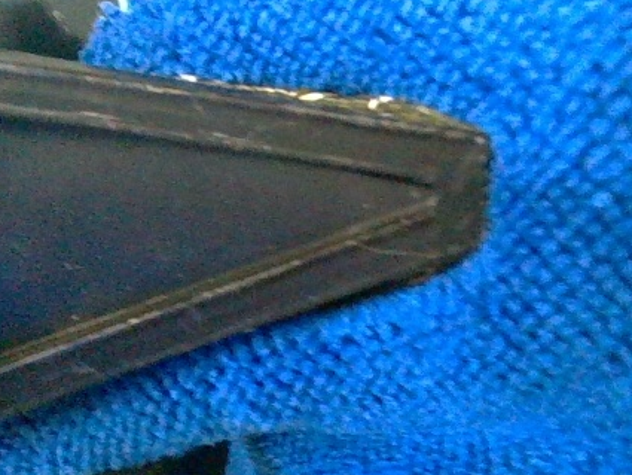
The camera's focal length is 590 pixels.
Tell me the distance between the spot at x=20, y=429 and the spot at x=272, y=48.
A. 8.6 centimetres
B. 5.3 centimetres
B
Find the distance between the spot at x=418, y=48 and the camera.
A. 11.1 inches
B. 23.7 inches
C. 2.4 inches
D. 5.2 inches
C
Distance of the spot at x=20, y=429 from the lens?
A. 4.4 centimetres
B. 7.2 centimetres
B
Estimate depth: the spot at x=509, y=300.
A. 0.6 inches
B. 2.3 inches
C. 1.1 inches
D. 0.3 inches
B
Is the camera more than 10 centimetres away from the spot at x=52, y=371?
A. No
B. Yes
A
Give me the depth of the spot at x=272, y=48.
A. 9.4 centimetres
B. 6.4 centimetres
B
